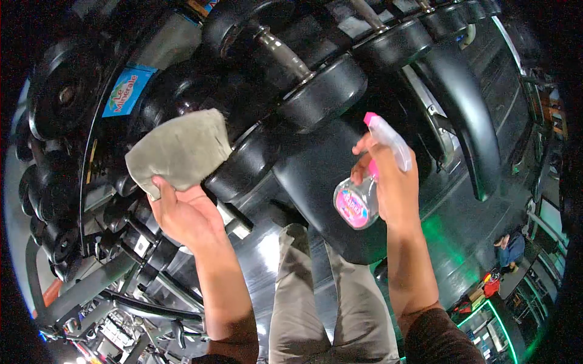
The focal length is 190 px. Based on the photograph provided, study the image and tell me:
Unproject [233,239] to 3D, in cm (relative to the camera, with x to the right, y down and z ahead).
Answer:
(-34.5, 29.6, 108.9)

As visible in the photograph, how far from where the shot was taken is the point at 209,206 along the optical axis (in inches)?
10.24

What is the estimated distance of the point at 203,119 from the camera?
0.238 meters

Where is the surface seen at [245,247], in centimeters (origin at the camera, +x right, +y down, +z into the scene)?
(-28.6, 36.7, 114.5)

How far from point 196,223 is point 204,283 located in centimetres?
10.4

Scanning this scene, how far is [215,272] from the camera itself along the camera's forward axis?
239 mm

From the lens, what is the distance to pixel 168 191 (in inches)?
8.62

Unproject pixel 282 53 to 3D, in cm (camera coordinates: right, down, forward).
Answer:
(-1.4, -24.6, 26.6)

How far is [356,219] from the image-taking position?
0.292 metres

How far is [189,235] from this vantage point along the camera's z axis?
0.213 meters

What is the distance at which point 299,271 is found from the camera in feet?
2.293

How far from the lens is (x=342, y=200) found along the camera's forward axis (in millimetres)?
305

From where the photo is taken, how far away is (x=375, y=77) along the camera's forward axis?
61.6 cm
